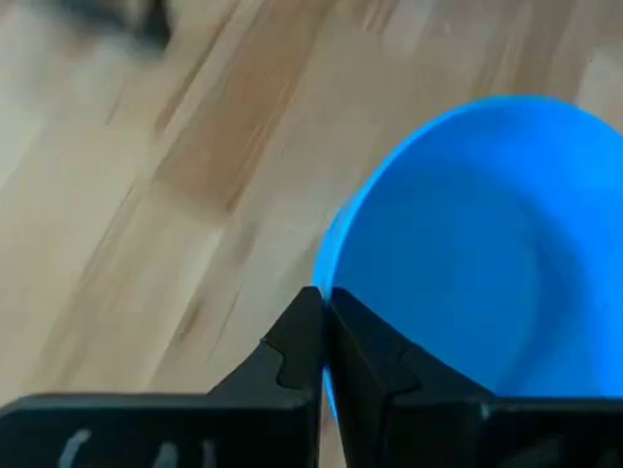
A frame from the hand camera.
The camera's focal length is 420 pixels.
The camera is separated from point (313, 144) by 180 mm.
Point (460, 24) is at a depth of 205 mm.
Measured from the camera, point (445, 68) is 198 mm away.
